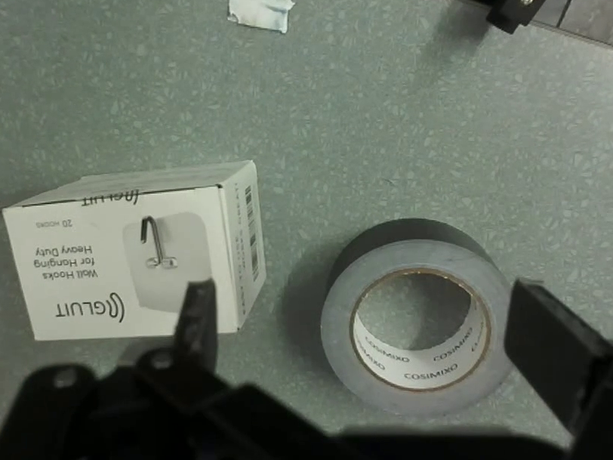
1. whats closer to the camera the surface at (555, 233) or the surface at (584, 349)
The surface at (584, 349)
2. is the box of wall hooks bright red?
no, the wall hooks box is white with dark printing.
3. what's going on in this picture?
a black gripper is over a speckled surface with a white gluit wall hooks box, a roll of grey cosimixo tape and a small white scrap near the top.
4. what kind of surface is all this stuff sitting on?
it's a grey-green speckled surface.
